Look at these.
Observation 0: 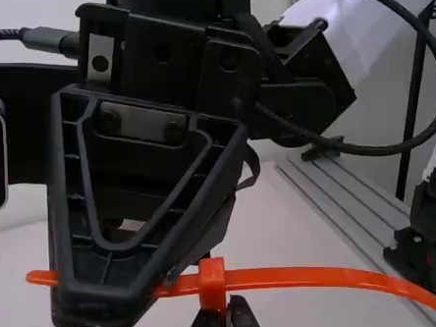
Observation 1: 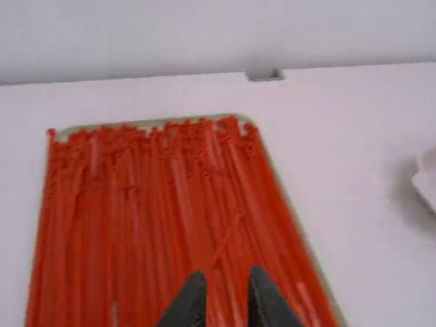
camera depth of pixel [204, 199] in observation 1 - 33.4 cm
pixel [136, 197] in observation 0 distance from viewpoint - 13.0 cm
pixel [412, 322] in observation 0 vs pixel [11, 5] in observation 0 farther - Pixel [11, 5] in observation 0
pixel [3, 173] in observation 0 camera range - 14.7 cm
